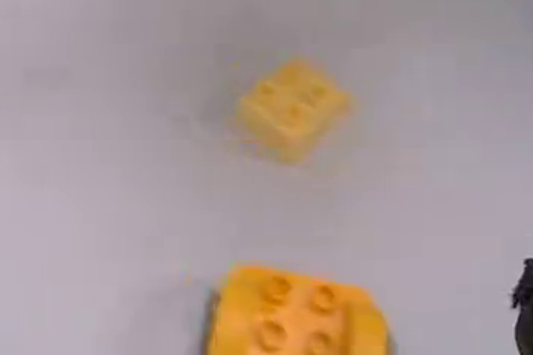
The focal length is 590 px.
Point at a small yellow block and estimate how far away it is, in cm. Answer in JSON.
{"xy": [292, 110], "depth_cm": 25.8}
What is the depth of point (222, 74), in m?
0.292
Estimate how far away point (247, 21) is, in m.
0.319
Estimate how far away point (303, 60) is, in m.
0.302
